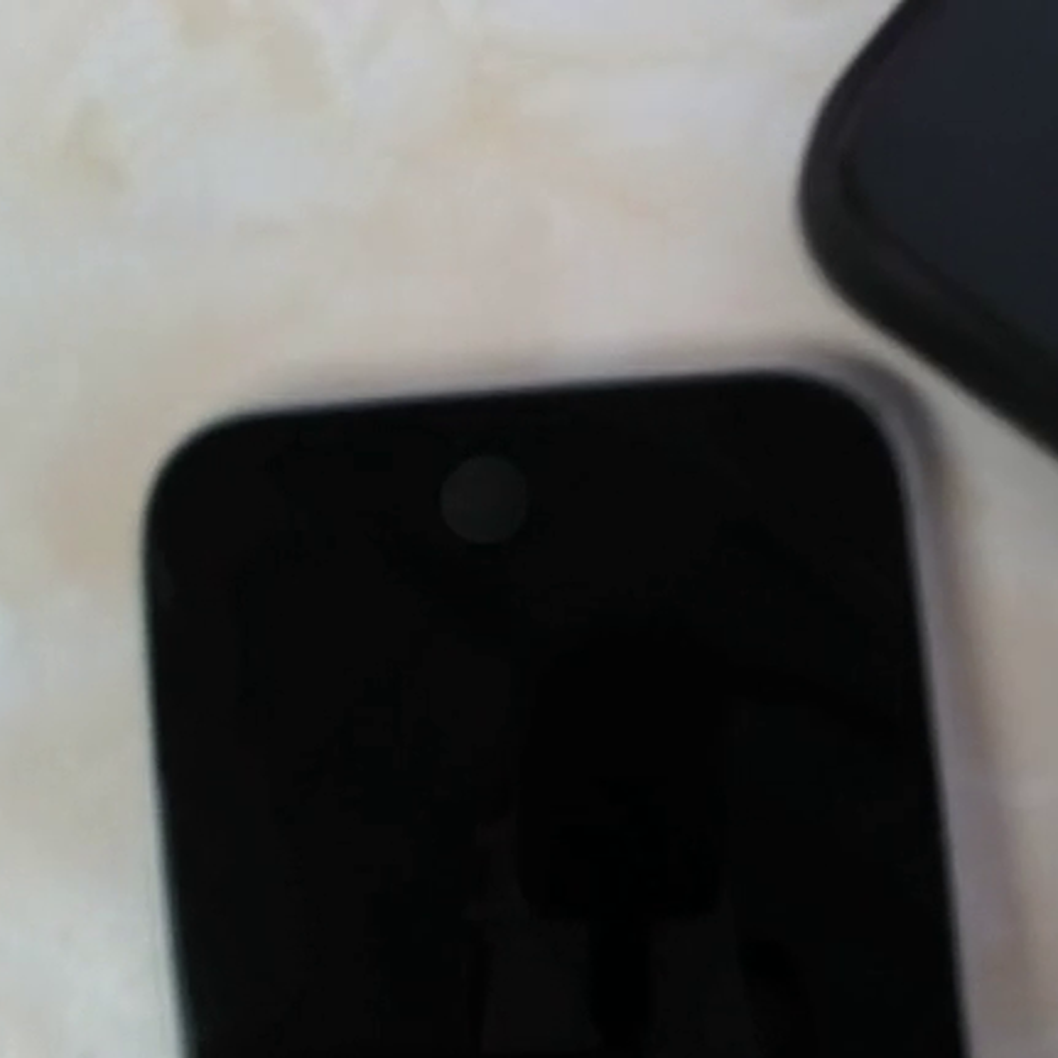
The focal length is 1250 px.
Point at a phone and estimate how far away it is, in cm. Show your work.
Pixel: (551, 759)
Edges: (163, 826), (939, 766)
Span in pixels = √((939 − 163)² + (826 − 766)²) = 778 px
Real span ≈ 6.9 cm
Depth = focal length × real span / span in pixels = 1250 × 6.9 / 778 = 11.1 cm
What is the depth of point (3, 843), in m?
0.110
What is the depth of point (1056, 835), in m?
0.115
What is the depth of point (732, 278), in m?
0.118
